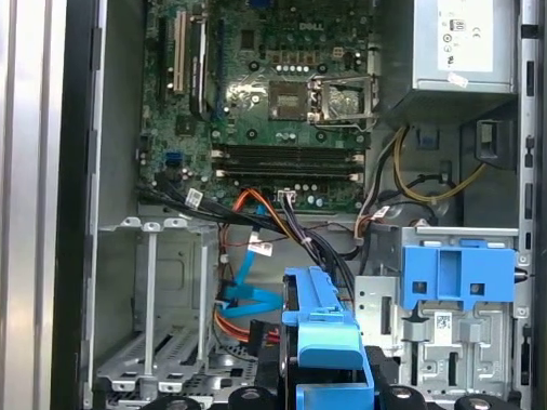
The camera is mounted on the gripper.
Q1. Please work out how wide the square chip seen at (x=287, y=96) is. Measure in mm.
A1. Close to 40 millimetres.

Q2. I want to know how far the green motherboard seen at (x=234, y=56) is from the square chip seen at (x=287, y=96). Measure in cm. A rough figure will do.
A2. I'd say 7 centimetres.

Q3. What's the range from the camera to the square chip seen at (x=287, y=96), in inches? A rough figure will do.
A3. Roughly 18 inches.

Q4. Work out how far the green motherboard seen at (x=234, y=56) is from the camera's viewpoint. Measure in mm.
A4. Close to 467 millimetres.

